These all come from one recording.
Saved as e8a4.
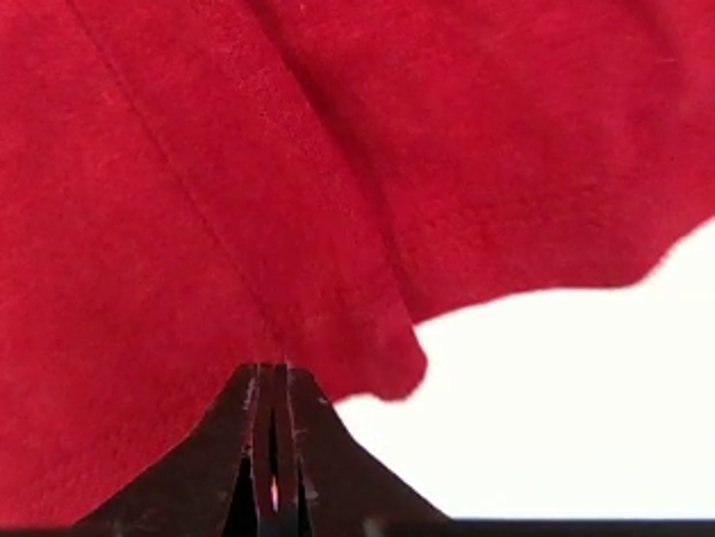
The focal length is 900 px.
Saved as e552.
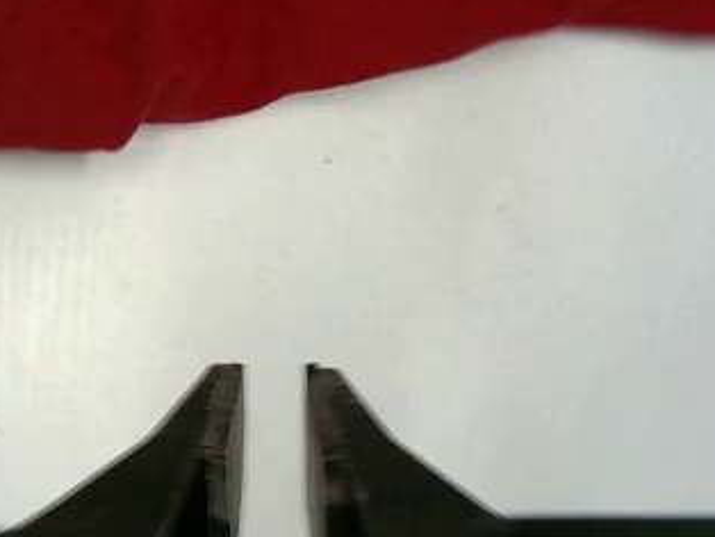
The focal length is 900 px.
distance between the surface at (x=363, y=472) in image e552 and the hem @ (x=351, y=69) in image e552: 8 inches
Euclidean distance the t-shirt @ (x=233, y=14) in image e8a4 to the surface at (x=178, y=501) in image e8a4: 4 inches
